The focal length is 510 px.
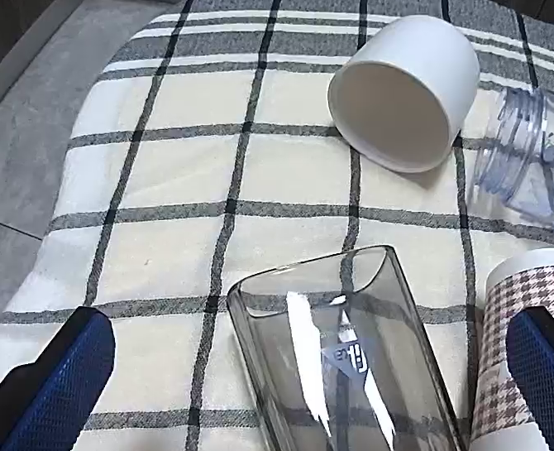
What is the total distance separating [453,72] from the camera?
22.6cm

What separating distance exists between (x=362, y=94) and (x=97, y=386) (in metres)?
0.187

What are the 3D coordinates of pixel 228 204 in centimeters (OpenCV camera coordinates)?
(-2.4, -1.0, 25.3)

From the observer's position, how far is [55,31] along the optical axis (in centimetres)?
102.5

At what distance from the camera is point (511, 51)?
0.321 metres

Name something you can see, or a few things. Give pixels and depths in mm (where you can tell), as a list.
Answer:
- clear glass tumbler (350, 380)
- cloth (168, 189): 257 mm
- houndstooth paper cup (508, 393)
- white cup (403, 107): 230 mm

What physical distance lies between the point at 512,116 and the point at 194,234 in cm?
16.2

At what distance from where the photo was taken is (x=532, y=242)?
248 millimetres

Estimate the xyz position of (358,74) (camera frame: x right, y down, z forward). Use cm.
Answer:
(3.8, -7.1, 23.2)

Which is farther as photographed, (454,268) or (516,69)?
(516,69)

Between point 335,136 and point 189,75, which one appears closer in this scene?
point 335,136

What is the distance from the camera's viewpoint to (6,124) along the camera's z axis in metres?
0.904

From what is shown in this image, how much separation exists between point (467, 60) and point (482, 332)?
0.443ft

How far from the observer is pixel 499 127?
22.1cm

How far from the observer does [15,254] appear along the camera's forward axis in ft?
2.541

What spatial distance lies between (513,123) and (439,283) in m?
0.084

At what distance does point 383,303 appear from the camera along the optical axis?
0.568 feet

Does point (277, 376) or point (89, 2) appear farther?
point (89, 2)
